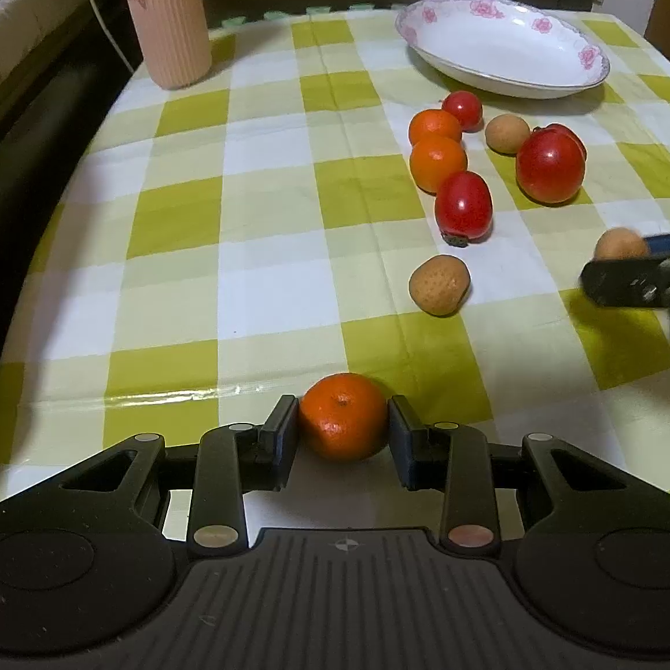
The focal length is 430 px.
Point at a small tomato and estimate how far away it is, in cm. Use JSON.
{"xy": [463, 110], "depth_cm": 26.0}
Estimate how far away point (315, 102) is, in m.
0.293
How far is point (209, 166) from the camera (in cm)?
25.8
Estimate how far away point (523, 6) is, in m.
0.327
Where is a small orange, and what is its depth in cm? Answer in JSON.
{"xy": [344, 422], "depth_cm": 13.9}
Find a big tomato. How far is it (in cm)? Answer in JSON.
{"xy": [549, 168], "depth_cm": 21.4}
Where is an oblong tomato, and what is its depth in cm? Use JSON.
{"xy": [463, 204], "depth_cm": 20.3}
